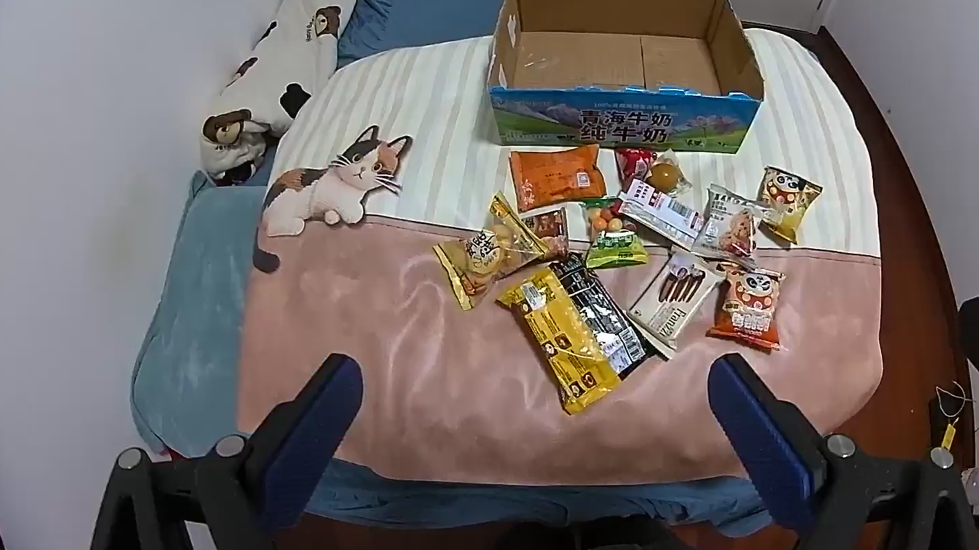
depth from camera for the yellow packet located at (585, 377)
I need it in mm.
Approximately 406 mm
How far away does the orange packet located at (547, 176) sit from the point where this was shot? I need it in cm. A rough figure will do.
Approximately 49 cm
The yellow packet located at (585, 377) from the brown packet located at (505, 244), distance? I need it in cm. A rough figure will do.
Approximately 17 cm
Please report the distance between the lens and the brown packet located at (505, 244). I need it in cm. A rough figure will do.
Approximately 47 cm
